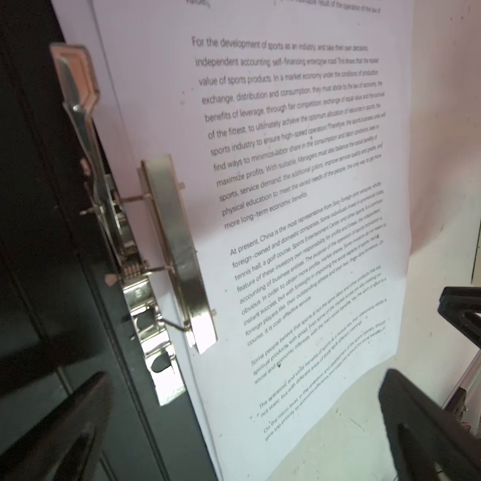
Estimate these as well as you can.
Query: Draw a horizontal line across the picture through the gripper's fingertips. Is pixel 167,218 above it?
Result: Yes.
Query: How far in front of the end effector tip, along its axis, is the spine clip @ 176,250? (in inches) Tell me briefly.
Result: I'd say 1.1 inches.
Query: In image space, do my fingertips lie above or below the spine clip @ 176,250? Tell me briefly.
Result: The fingertips appear below the spine clip @ 176,250 in the camera image.
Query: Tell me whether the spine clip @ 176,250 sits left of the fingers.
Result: Yes
